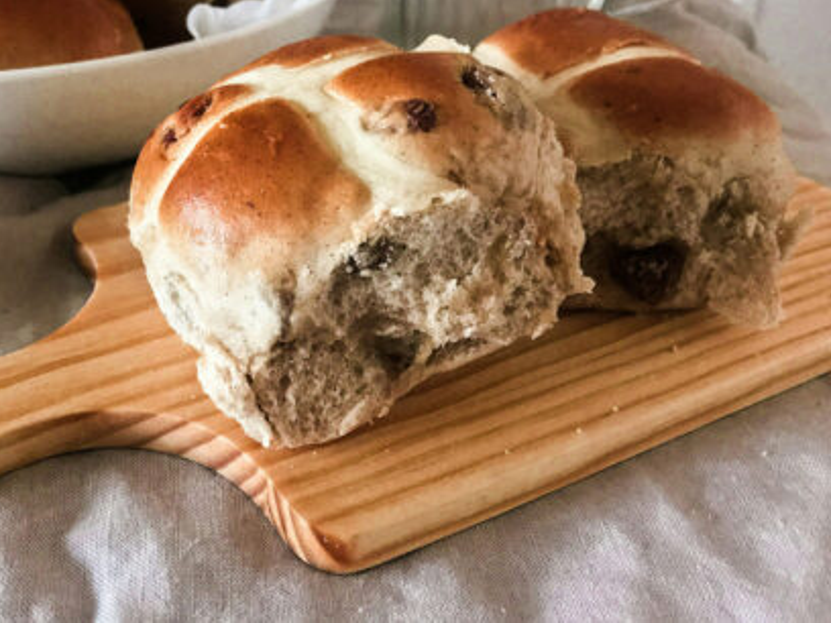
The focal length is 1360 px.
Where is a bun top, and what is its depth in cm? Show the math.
Location: (326, 151)
Opposite edges: (131, 200), (530, 106)
Size in the image = sqrt((530 - 131)^2 + (200 - 106)^2) = 410 px
True size ≈ 7.8 cm
Depth = focal length * true size / size in the image = 1360 * 7.8 / 410 = 25.9 cm
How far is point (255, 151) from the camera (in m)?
0.258
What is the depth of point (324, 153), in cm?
25.7
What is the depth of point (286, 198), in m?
0.251
